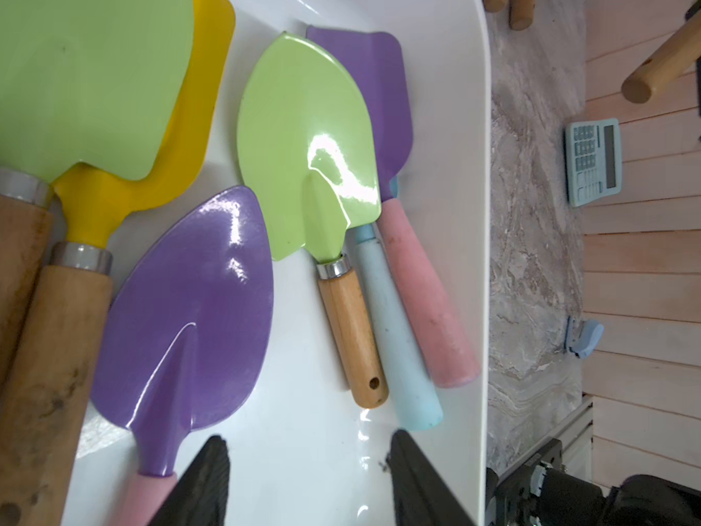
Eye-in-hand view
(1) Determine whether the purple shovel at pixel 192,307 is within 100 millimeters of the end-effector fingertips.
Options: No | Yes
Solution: Yes
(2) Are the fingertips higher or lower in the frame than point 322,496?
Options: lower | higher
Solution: higher
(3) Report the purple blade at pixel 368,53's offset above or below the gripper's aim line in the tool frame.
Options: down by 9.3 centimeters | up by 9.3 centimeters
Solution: up by 9.3 centimeters
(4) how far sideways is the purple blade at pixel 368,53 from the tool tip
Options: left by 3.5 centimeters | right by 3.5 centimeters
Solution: right by 3.5 centimeters
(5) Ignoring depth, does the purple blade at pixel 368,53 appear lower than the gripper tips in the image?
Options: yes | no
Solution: no
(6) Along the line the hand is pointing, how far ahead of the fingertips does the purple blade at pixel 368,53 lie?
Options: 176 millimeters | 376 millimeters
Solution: 176 millimeters
